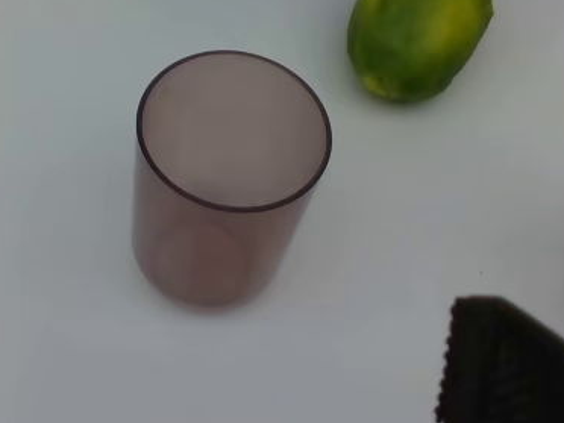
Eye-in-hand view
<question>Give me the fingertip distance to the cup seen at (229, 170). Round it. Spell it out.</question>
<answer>Twenty-six centimetres.</answer>
